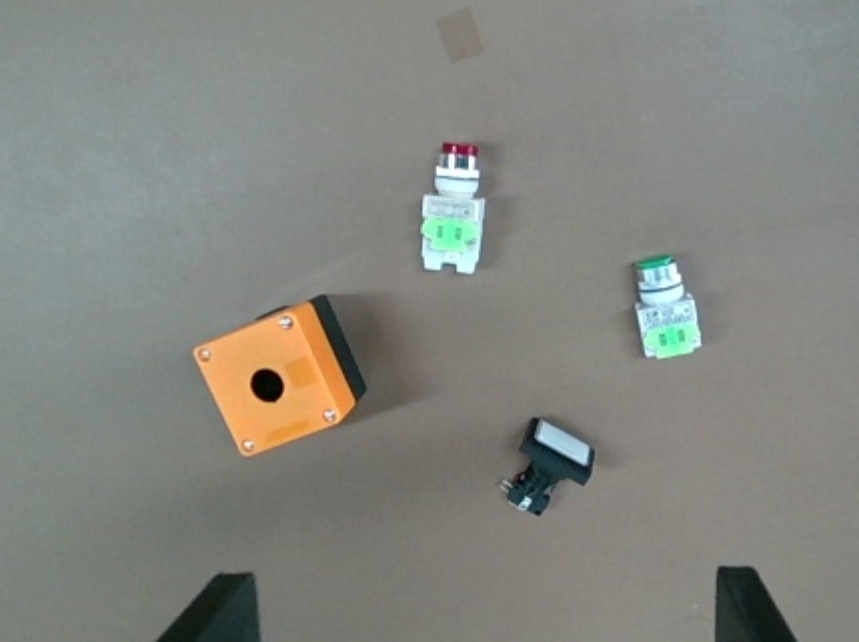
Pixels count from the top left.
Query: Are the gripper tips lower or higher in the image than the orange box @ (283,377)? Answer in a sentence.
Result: In the image, the gripper tips appear lower than the orange box @ (283,377).
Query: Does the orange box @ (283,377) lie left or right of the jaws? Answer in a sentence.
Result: With respect to the fingers, the orange box @ (283,377) is located on the left.
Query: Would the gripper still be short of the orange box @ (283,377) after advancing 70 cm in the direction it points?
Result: no
